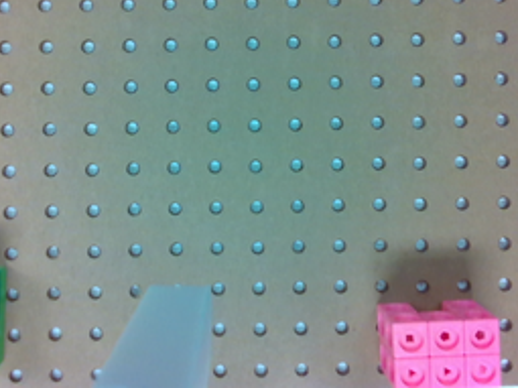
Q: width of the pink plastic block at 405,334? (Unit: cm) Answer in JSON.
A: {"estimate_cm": 2.1}
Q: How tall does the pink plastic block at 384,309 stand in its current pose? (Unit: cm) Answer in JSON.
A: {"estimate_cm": 1.7}
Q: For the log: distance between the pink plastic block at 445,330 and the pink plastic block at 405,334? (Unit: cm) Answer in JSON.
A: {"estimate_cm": 2.3}
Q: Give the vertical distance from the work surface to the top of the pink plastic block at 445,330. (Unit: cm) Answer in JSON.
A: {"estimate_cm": 4.1}
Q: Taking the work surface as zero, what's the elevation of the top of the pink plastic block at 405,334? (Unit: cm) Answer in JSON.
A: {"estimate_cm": 4.0}
